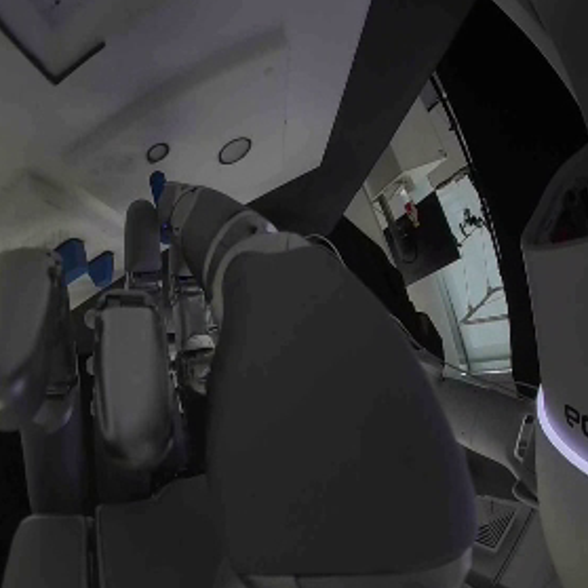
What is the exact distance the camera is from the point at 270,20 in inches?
3.83

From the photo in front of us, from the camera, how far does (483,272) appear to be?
10.321 ft

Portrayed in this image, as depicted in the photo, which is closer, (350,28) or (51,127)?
(51,127)

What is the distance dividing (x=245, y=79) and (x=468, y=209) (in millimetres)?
3635

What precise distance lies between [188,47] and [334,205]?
1.213ft

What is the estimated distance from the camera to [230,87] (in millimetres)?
114

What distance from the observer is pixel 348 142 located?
0.834 feet

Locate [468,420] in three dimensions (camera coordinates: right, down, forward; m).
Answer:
(0.307, 0.168, 0.431)

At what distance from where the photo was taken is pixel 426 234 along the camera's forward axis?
1.629 m

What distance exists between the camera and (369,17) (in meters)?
0.121

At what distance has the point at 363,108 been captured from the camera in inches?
8.19

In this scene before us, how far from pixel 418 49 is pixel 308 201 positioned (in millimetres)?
207

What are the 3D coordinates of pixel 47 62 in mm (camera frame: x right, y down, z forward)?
(-60, -49, 45)

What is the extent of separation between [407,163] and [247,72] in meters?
1.561

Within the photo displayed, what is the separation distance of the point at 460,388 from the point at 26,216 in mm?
603

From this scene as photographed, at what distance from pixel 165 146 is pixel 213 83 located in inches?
1.45

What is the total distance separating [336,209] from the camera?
0.475m

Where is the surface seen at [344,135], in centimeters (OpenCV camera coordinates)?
(4.7, -11.1, 23.8)

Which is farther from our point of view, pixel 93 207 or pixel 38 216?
pixel 93 207

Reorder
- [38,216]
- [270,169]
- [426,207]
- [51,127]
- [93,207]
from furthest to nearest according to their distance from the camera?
[426,207]
[270,169]
[93,207]
[38,216]
[51,127]

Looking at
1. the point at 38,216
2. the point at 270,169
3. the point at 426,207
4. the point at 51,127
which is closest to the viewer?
the point at 51,127

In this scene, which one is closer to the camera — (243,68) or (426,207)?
(243,68)

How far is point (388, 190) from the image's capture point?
1568 millimetres
